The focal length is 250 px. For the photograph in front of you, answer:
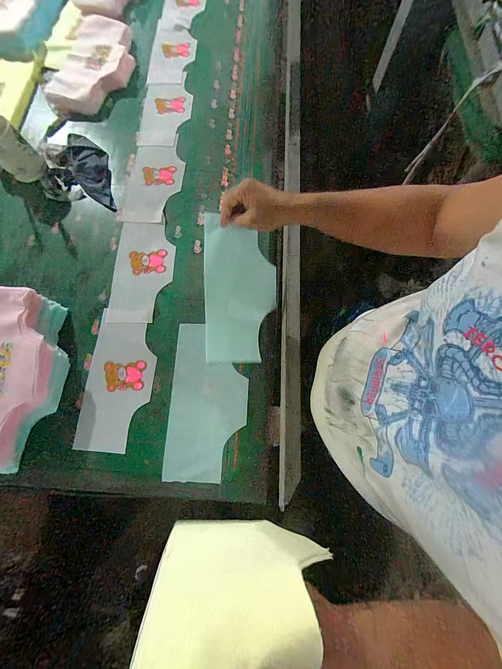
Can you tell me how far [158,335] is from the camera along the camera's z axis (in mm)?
548

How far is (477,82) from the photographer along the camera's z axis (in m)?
0.662

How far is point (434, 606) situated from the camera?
11.40 inches

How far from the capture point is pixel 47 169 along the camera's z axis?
631 mm

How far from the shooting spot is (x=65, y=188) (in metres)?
0.629

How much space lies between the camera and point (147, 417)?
20.26 inches

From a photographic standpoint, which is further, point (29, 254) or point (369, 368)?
point (29, 254)

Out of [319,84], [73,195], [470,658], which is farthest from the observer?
[319,84]

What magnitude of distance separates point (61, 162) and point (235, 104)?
501 millimetres

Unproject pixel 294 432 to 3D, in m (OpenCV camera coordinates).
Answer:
(0.086, 0.194, 0.522)

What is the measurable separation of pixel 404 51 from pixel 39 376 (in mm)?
1650

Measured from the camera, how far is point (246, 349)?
1.792 ft

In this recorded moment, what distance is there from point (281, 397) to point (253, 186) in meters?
0.401

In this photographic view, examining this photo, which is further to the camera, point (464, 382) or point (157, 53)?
point (157, 53)

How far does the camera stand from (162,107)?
0.697 meters

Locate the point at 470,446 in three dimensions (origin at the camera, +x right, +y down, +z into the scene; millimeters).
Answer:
(172, 88, 207)

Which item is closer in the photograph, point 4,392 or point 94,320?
point 4,392

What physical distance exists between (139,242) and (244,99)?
0.539 metres

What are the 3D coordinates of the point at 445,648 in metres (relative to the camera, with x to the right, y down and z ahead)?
(0.183, 0.294, 0.258)

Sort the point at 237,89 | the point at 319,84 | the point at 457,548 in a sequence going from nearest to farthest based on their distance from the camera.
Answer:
the point at 457,548 → the point at 237,89 → the point at 319,84

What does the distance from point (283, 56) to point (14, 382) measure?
128.2 centimetres

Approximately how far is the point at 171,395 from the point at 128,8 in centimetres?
124.0

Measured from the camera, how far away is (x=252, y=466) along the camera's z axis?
19.44 inches
